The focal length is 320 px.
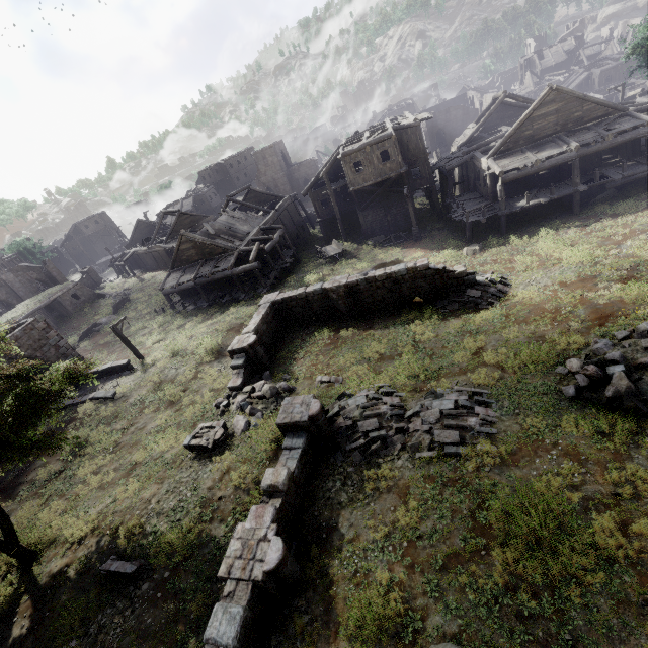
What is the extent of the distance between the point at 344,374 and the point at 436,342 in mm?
4743

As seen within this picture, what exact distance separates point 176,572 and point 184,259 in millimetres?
27740

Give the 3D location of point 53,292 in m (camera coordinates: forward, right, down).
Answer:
(36.44, -30.46, -3.59)

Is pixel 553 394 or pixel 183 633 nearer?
pixel 183 633

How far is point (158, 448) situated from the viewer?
604 inches

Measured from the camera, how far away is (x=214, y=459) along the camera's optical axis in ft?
43.5

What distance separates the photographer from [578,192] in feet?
72.4

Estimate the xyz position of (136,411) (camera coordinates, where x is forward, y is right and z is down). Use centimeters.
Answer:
(1816, -1052, 491)

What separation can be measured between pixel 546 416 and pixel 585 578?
4463 mm

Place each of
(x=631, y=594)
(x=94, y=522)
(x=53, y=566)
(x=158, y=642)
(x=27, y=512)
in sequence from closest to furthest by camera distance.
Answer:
(x=631, y=594) < (x=158, y=642) < (x=53, y=566) < (x=94, y=522) < (x=27, y=512)

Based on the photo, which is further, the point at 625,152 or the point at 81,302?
the point at 81,302

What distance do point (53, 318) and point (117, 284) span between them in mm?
12621

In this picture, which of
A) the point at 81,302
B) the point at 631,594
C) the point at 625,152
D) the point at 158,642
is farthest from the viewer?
the point at 81,302

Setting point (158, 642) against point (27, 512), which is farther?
point (27, 512)

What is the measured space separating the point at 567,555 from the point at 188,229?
47.9m

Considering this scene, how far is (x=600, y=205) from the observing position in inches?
879

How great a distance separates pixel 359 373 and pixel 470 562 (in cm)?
889

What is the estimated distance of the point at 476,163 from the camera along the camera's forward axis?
26.8m

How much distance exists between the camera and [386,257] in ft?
90.6

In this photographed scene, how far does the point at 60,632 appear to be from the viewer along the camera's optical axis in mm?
9320

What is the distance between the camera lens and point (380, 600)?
23.9 feet

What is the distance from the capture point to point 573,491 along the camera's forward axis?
767 cm

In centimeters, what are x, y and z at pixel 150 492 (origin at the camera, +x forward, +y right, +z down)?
(1285, -689, 669)
